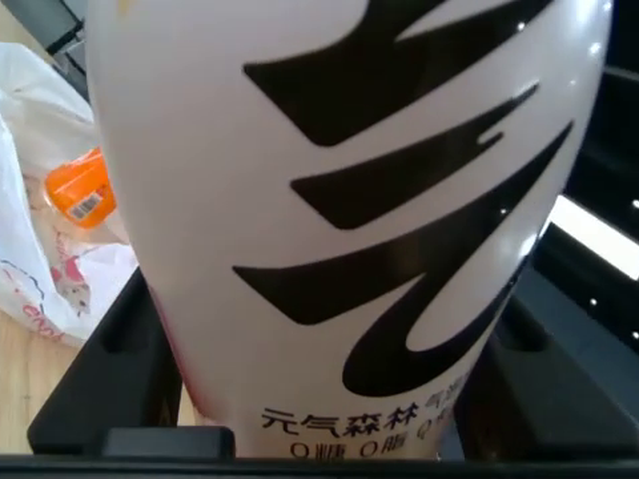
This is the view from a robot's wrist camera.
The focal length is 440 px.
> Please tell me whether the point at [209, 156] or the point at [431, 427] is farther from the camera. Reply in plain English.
Comparing how far the point at [209, 156] and the point at [431, 427] are from the camera, the farther is the point at [431, 427].
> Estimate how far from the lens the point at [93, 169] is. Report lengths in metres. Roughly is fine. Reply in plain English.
The distance from the camera to the point at [93, 169] comes out to 0.41 meters.
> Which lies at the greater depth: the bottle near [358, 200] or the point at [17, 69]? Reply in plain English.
Of the bottle near [358, 200] and the point at [17, 69], the camera is farther from the point at [17, 69].
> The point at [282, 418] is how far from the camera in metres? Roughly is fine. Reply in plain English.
Measured from the camera, the point at [282, 418] is 0.07 meters away.
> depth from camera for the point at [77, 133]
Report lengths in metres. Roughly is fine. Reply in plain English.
From the lens, the point at [77, 133] is about 0.46 meters away.
